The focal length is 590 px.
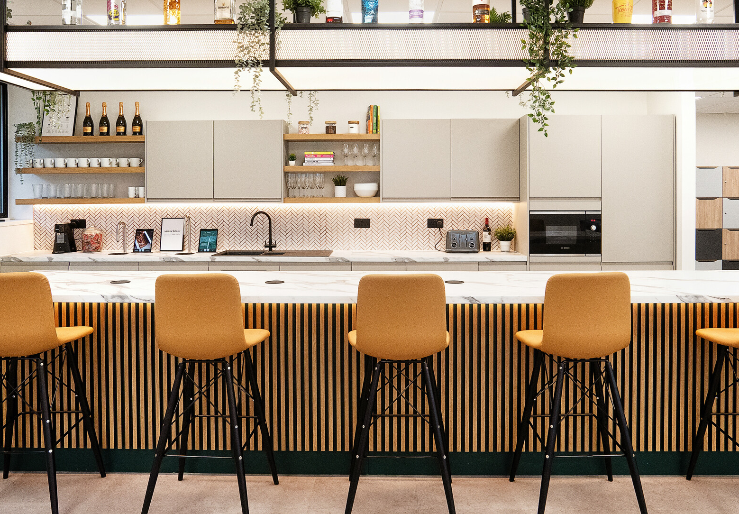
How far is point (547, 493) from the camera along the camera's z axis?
9.13ft

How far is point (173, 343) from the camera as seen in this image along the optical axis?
271 centimetres

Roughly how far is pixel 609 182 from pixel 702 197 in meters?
4.02

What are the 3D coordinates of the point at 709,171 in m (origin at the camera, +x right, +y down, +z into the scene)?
(4.86, -1.22, 8.15)

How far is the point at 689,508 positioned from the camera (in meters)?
2.78

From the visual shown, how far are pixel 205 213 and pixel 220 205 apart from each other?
18 centimetres

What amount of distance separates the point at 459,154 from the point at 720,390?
3.17 meters

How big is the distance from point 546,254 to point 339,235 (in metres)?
2.02

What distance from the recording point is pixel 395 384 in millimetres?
3198

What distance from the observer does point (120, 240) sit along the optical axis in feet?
20.1

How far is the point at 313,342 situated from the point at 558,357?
125cm

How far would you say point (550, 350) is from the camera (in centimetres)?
262

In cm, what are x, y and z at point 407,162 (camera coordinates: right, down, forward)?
(37, -90, 555)

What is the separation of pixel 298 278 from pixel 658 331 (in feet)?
6.44

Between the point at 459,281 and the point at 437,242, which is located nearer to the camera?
the point at 459,281

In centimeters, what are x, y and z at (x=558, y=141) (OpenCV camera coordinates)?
(171, -104, 520)

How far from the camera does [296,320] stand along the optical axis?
10.4 feet

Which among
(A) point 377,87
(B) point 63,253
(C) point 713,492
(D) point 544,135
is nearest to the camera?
(C) point 713,492

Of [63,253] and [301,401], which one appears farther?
[63,253]

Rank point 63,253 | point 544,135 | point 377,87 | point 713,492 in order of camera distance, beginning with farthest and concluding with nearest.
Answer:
point 63,253 → point 544,135 → point 377,87 → point 713,492

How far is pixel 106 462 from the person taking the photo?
3285 mm

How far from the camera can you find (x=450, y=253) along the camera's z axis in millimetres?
5561
